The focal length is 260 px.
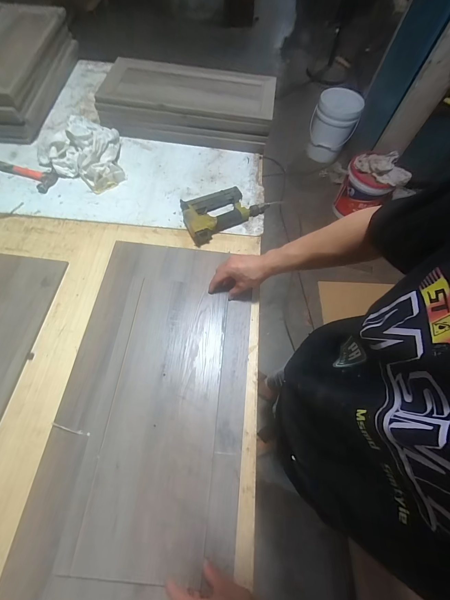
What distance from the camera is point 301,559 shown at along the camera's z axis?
109.8 centimetres

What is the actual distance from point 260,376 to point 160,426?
0.90 metres

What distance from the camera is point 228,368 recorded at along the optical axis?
573 millimetres

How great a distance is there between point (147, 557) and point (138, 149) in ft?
3.44

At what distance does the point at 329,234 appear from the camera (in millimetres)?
463

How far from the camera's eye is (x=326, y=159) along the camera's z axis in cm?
220.0

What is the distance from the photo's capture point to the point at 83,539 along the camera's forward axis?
0.43 m

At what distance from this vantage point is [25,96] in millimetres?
777

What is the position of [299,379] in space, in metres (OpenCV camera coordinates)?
(0.116, 0.123, 0.412)

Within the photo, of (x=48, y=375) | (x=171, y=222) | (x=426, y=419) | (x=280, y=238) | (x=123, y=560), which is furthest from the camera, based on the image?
(x=280, y=238)

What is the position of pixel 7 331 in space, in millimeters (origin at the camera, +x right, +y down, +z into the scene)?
(-501, 72, 609)

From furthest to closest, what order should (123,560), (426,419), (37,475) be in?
1. (37,475)
2. (123,560)
3. (426,419)

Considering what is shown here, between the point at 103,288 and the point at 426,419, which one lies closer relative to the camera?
the point at 426,419

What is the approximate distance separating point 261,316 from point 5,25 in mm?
1493

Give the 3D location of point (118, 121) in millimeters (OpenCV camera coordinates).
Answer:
(-348, -583, 862)

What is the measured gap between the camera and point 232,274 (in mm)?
580

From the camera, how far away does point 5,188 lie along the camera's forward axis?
2.595ft

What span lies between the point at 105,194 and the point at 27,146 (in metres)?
0.35

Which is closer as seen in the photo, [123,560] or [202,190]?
[123,560]

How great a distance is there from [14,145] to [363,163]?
5.758 feet

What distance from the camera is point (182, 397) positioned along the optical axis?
20.64 inches

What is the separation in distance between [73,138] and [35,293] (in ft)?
1.60
